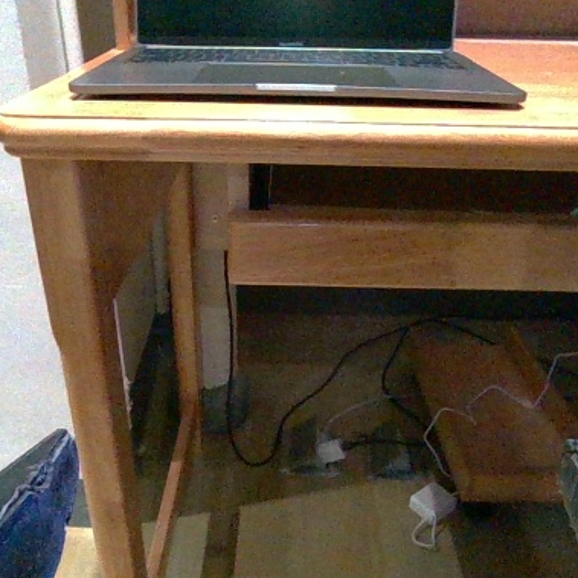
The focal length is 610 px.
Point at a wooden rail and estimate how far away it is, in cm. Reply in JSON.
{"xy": [432, 250], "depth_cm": 38.6}
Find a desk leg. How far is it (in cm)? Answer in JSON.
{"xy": [89, 385], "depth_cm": 48.5}
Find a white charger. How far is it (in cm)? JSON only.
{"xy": [435, 499], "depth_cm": 104.4}
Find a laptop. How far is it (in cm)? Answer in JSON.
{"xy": [295, 34], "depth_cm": 55.9}
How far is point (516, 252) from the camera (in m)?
0.39
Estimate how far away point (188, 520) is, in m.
1.02
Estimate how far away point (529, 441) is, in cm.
109.1
